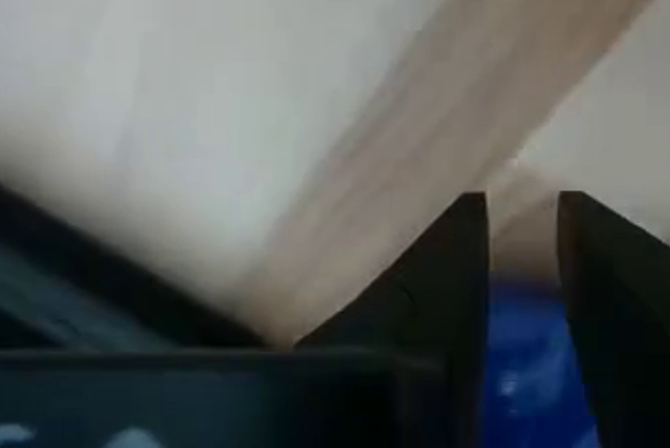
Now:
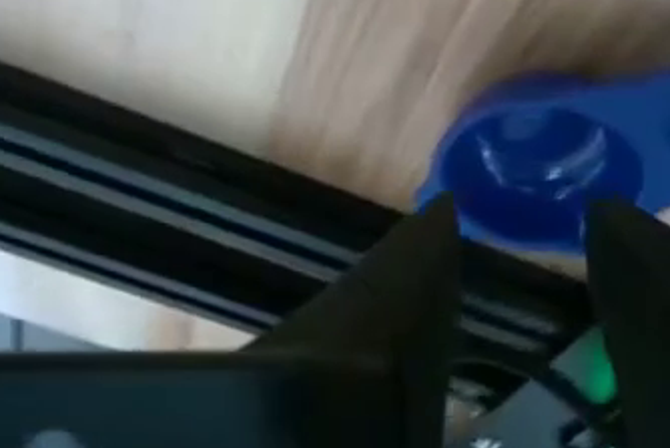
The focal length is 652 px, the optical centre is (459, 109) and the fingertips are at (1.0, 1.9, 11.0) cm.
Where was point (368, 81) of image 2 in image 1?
[343, 262]
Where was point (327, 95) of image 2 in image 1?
[304, 268]
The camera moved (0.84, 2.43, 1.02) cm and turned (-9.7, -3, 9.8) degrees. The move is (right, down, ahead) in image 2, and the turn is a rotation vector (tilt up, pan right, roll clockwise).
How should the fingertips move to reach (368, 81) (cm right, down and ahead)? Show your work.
Same point in image 1: (343, 262)
Lens distortion: small
Corrected for the turn = (343, 262) rotated by (9.7, 3, -9.8) degrees = (398, 163)
Disparity in y = 163 - 81 = 82 px
Pixels from centre = 163 - 109 = 54 px
Depth = (focal length · move down - pixels from centre · move ahead) / disparity = (652 · 2.43 - 54 · 1.02) / 82 = (1584.36 - 55.08) / 82 = 1529.28 / 82 = 18.6 cm
Right of the camera = (x - centre x) · depth / focal length = (368 - 459) · 18.6 / 652 = -2.6 cm
Down from the camera = (y - centre y) · depth / focal length = (81 - 109) · 18.6 / 652 = -0.8 cm
Offset = (right, down, depth) - fingertips = (-2.6, -0.8, 18.6) - (1.0, 1.9, 11.0) = (-3.6, -2.7, 7.6) cm
If I closed now, would that point be between the fingertips? no
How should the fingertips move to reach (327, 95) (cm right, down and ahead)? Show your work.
Same point in image 1: (304, 268)
Lens distortion: small
Corrected for the turn = (304, 268) rotated by (9.7, 3, -9.8) degrees = (362, 174)
Disparity in y = 174 - 95 = 79 px
Pixels from centre = 174 - 109 = 65 px
Depth = (focal length · move down - pixels from centre · move ahead) / disparity = (652 · 2.43 - 65 · 1.02) / 79 = (1584.36 - 66.3) / 79 = 1518.06 / 79 = 19.2 cm
Right of the camera = (x - centre x) · depth / focal length = (327 - 459) · 19.2 / 652 = -3.9 cm
Down from the camera = (y - centre y) · depth / focal length = (95 - 109) · 19.2 / 652 = -0.4 cm
Offset = (right, down, depth) - fingertips = (-3.9, -0.4, 19.2) - (1.0, 1.9, 11.0) = (-4.9, -2.3, 8.2) cm
If I closed now, would that point be between the fingertips? no
